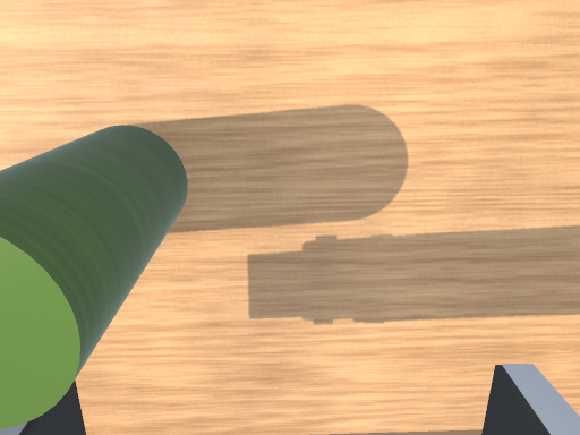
Query: I need the actual distance from the point at (239, 407) to the cylinder seen at (75, 254), not the on-screen one. [centimetres]
Result: 10.7 centimeters
Query: Does the cylinder seen at (75, 254) or the point at (350, 355) sit farther from the camera?
Result: the point at (350, 355)
Query: The point at (349, 113) and the point at (384, 431): distance in centimetres?
Result: 10.9 centimeters
Query: Depth order question: does the point at (500, 50) come after the point at (384, 431) going away from the camera?
Result: no
Query: What is the direct line distance between the point at (500, 50) and the point at (350, 355) in centimetres?
Result: 9.7 centimeters
Query: Estimate the camera's range to the point at (138, 154). [centimetres]
Result: 9.7 centimeters
